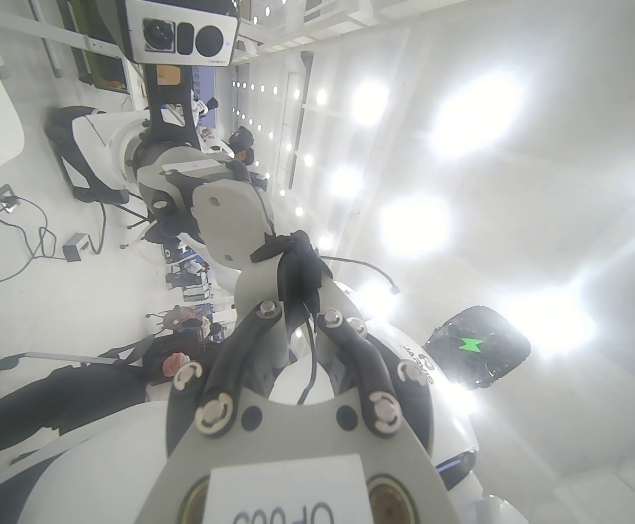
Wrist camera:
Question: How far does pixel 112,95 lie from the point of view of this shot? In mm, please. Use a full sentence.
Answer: From the viewpoint of this photo, pixel 112,95 is 2442 mm away.

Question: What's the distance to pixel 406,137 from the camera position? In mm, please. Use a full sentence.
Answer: Measured from the camera, pixel 406,137 is 3794 mm away.

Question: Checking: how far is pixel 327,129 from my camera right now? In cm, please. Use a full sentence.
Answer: The depth of pixel 327,129 is 508.8 cm.

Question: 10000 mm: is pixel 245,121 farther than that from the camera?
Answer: no

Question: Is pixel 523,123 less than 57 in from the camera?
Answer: no

